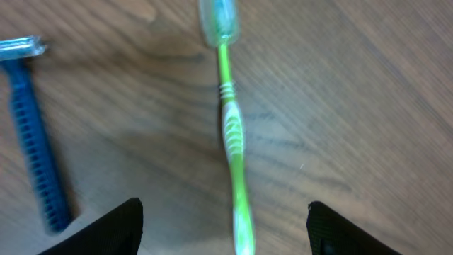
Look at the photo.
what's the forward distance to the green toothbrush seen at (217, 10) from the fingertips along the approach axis 3in
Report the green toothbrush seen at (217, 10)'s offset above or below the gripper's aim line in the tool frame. up by 3in
